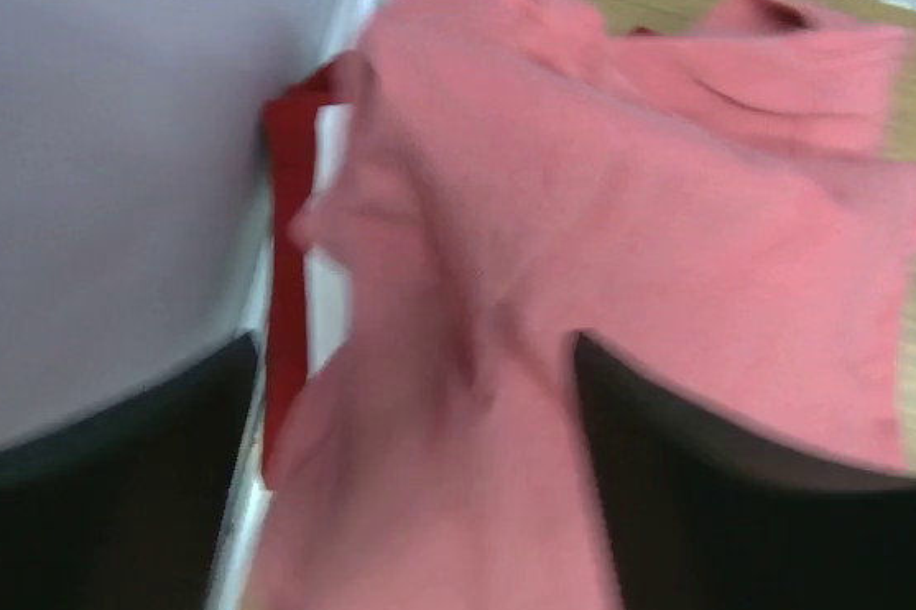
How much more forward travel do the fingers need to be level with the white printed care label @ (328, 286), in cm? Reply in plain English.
Looks like 9.6cm.
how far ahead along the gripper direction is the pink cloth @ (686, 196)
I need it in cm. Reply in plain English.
Estimated 8.3cm.
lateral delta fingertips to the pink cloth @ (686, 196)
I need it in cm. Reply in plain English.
My estimate is 9.4cm to the right.
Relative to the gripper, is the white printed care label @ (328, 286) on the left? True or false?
True.
